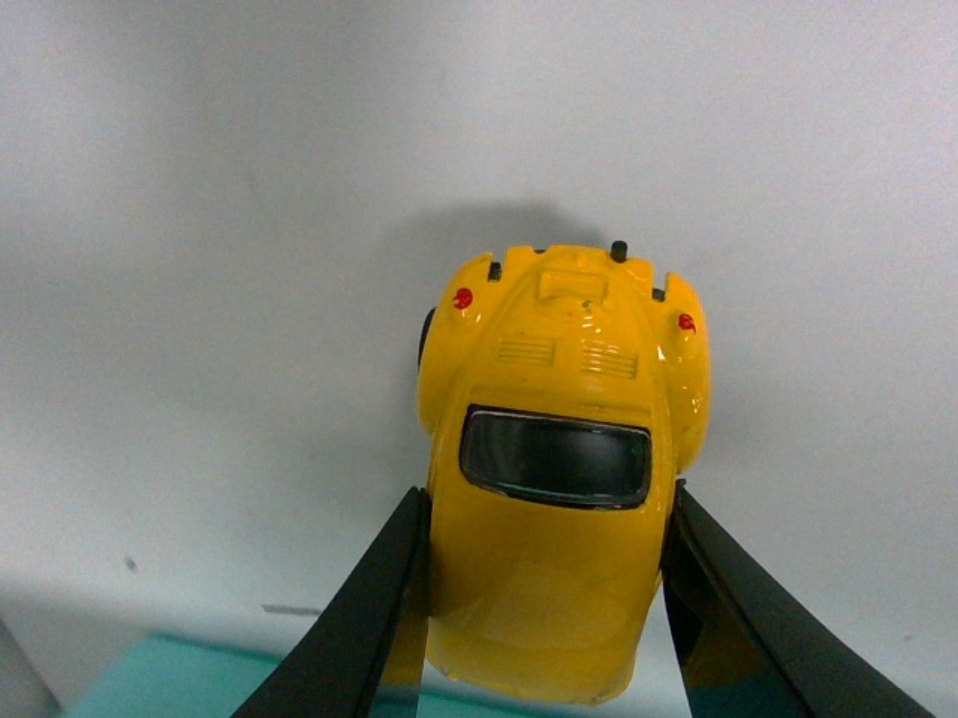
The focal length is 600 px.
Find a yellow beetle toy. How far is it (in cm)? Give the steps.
Pixel: (562, 465)
Opposite edges: (430, 472), (678, 472)
Size in pixels = 678 - 430 = 248 px
True size: about 3.5 cm
Depth = focal length * true size / size in pixels = 600 * 3.5 / 248 = 8.5 cm
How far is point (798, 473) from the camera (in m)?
0.14
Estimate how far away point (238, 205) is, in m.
0.13
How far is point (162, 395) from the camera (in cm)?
16.7
